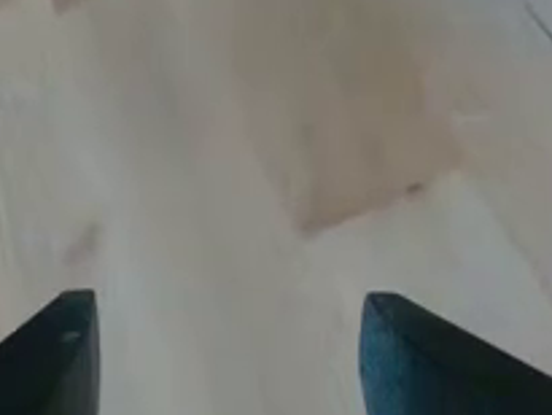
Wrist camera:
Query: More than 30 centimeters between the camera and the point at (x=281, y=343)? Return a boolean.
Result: false
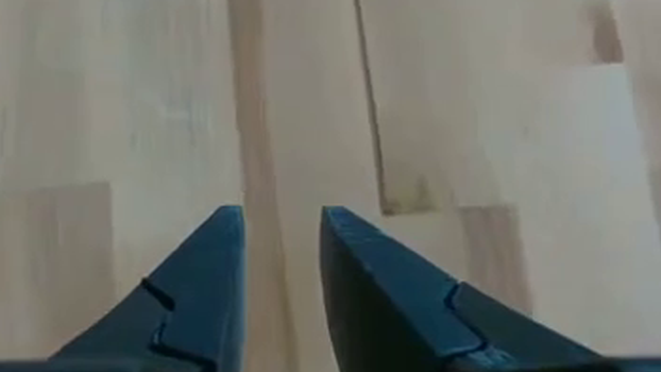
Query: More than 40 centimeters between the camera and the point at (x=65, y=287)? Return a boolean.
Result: false
